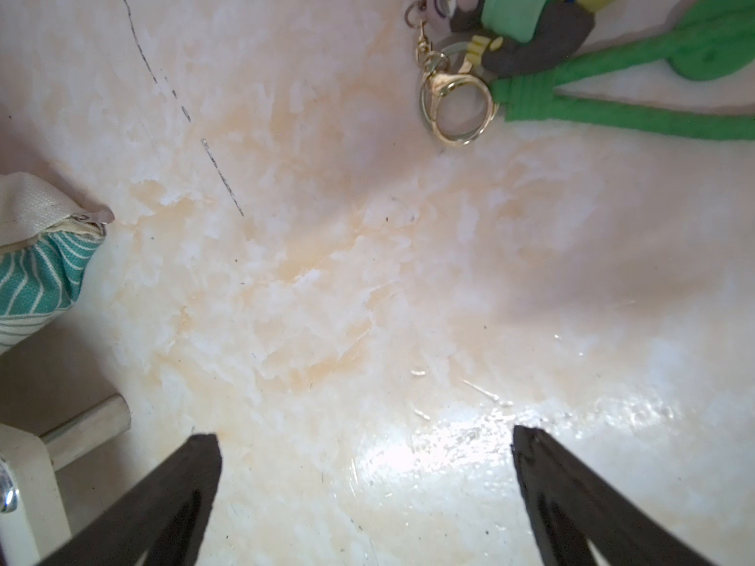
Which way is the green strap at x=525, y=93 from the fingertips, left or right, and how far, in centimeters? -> From here, 5.3 cm to the right.
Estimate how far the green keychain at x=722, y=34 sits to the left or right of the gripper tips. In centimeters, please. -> Best guess: 10.1 cm to the right.
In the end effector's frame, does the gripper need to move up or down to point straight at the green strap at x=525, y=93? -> It's up in the gripper's frame.
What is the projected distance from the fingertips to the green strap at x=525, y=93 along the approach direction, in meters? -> Something like 0.060 m.
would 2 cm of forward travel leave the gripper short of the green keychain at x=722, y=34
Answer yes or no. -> yes
